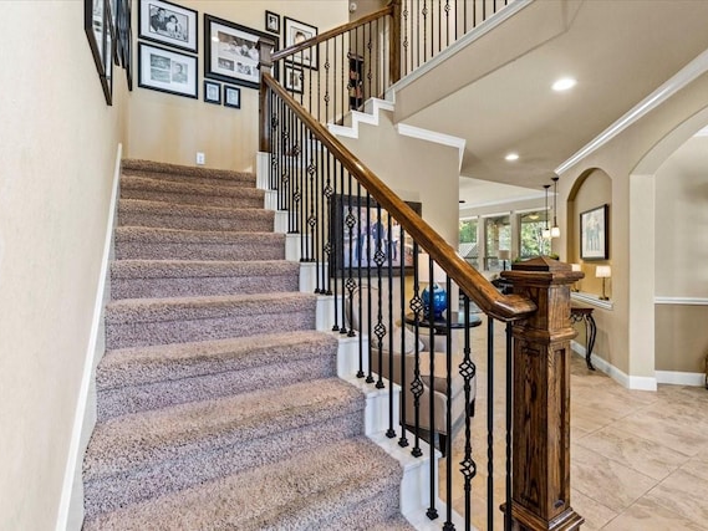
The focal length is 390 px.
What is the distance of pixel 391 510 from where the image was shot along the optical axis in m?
1.42

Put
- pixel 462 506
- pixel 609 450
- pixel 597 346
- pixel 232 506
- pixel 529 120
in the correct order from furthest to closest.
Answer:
pixel 597 346 → pixel 529 120 → pixel 609 450 → pixel 462 506 → pixel 232 506

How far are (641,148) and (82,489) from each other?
180 inches

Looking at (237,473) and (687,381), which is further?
(687,381)

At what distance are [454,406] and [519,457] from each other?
1.43m

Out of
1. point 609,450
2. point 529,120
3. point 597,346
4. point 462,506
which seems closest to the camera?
point 462,506

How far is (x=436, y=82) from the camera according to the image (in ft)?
10.8

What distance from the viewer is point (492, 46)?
276 cm

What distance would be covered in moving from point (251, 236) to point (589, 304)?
13.9 ft

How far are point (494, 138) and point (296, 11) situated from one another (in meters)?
2.85

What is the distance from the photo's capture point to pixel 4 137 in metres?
0.62

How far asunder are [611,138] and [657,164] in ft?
2.00

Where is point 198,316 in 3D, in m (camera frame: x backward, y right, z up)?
(-1.89, -0.76, -0.25)

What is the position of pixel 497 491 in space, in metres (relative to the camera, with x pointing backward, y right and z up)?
(-2.06, 0.77, -1.21)

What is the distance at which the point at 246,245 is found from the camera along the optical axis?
2.53m

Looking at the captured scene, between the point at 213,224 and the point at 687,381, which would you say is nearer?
the point at 213,224

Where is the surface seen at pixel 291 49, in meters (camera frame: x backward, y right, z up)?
(-3.29, -0.53, 1.84)

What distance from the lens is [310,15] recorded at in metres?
4.82

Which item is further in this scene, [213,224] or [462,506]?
[213,224]

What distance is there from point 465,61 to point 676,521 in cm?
314

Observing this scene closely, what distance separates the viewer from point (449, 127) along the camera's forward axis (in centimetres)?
394

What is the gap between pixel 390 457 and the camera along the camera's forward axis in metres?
1.51

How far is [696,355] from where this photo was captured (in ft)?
12.7
